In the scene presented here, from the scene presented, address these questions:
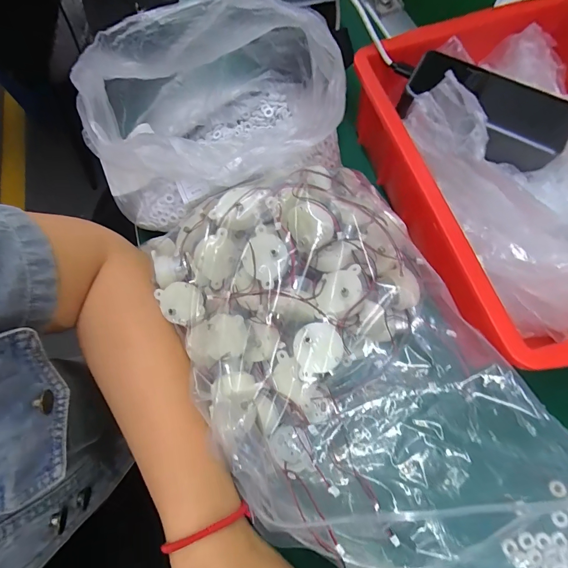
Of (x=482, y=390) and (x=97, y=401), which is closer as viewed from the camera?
(x=482, y=390)

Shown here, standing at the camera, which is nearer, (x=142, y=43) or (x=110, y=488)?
(x=142, y=43)

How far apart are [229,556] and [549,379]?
288 millimetres

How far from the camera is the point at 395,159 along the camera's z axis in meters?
0.325

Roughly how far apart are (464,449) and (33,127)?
184.0 centimetres

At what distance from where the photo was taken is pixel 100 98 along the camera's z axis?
11.78 inches

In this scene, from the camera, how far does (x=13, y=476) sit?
0.657 feet

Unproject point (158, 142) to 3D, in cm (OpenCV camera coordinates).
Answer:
(-10.0, -11.2, 27.3)

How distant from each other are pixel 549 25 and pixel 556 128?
0.373 feet

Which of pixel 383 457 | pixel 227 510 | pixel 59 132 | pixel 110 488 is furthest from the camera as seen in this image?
pixel 59 132

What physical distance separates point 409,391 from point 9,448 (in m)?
0.237

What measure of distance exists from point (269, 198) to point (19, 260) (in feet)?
0.556

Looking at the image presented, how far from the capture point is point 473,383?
0.206 meters

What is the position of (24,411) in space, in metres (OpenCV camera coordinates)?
(-0.167, 0.082, 0.218)

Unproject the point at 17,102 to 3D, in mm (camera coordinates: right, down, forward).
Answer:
(-1043, -709, 1305)

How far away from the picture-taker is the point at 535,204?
25.9cm

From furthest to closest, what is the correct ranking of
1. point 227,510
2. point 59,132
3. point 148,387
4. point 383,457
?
point 59,132 > point 148,387 > point 227,510 > point 383,457

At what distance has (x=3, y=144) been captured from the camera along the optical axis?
1513 millimetres

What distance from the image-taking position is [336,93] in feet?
0.737

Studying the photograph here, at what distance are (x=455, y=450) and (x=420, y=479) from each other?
24mm

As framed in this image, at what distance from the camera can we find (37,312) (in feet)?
0.754

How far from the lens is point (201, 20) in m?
0.209

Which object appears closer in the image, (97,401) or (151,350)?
(151,350)
